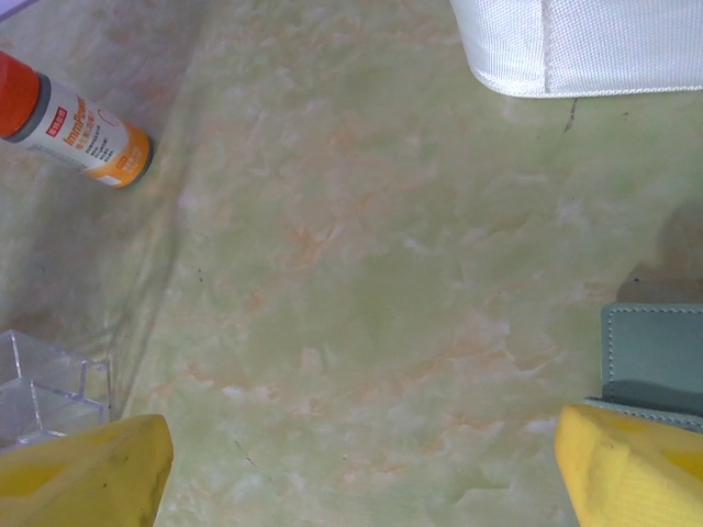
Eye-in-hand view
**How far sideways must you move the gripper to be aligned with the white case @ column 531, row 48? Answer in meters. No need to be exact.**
That's 0.08 meters right.

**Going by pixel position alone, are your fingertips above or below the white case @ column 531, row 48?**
In the image, the fingertips are below the white case @ column 531, row 48.

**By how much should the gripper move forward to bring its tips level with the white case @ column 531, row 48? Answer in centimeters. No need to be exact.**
Close to 15 centimeters.

